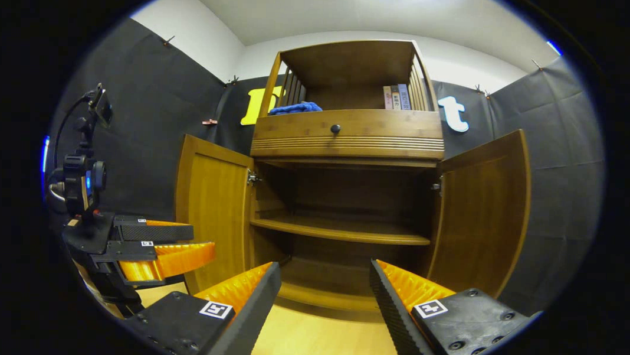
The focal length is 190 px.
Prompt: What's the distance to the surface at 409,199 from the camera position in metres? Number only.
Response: 0.770

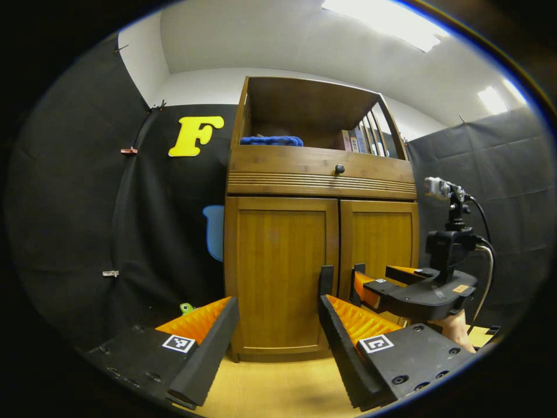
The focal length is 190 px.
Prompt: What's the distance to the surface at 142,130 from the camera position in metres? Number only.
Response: 0.822

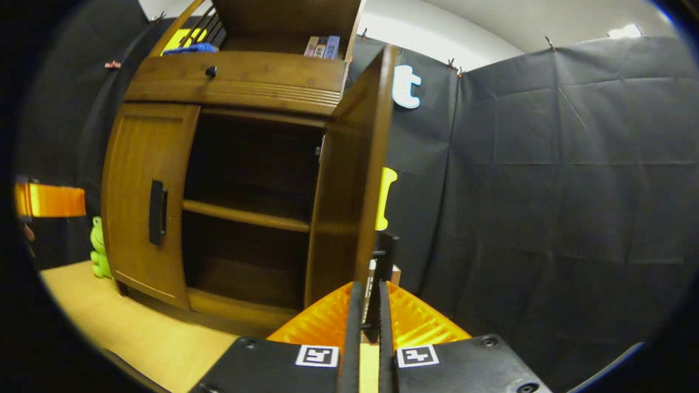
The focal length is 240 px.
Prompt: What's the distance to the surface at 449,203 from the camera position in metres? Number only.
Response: 1.037

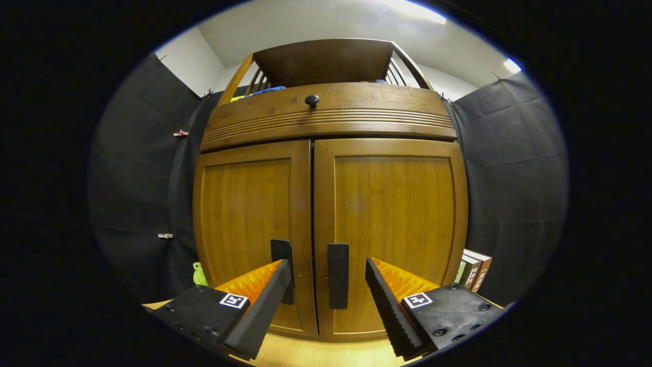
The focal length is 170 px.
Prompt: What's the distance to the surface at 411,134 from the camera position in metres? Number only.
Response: 0.248

